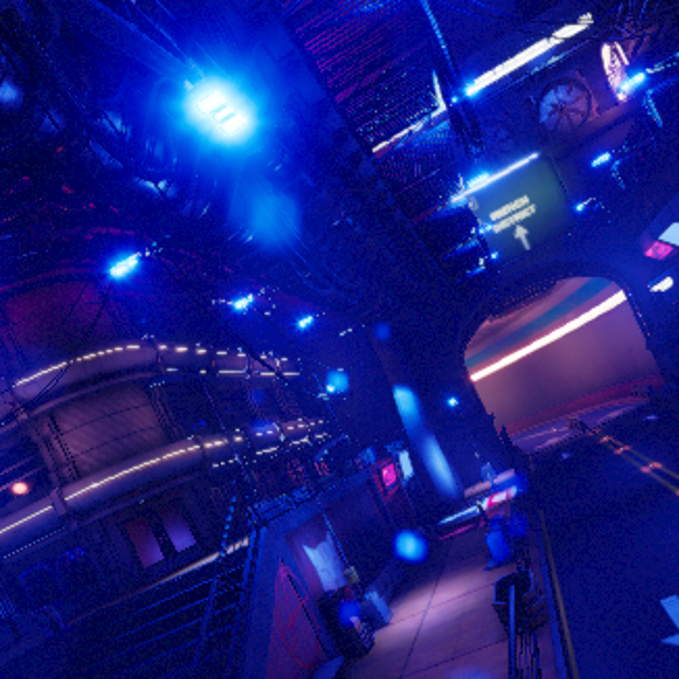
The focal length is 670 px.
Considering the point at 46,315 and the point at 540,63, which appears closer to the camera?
the point at 46,315

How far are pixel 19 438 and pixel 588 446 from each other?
31.1 metres

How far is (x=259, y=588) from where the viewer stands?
51.7 ft

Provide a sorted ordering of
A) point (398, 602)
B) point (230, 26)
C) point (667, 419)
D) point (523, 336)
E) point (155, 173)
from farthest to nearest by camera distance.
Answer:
point (523, 336)
point (667, 419)
point (398, 602)
point (230, 26)
point (155, 173)

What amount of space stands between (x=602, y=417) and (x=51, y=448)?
136 feet

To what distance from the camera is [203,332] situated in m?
38.2

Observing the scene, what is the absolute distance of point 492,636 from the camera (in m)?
14.9

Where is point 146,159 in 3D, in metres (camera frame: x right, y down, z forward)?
(-2.76, -2.49, 10.38)

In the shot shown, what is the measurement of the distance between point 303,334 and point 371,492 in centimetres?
2010

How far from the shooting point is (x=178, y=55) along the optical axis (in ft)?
18.2

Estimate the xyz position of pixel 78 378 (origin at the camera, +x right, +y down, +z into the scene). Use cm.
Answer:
(-1002, 168, 2629)

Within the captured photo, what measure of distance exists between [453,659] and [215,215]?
36.2ft

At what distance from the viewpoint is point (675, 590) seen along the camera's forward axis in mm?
13313

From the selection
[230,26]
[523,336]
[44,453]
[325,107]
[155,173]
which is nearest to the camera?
[155,173]

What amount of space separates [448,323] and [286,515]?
99.0 feet

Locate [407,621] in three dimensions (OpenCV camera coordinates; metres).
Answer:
(2.12, 8.79, 19.45)

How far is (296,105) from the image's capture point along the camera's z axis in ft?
46.4

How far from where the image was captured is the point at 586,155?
45929 mm

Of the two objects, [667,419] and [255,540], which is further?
[667,419]

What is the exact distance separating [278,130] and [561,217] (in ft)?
117

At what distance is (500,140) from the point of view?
49682mm

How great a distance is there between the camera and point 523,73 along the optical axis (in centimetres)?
4804

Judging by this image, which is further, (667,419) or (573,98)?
(573,98)
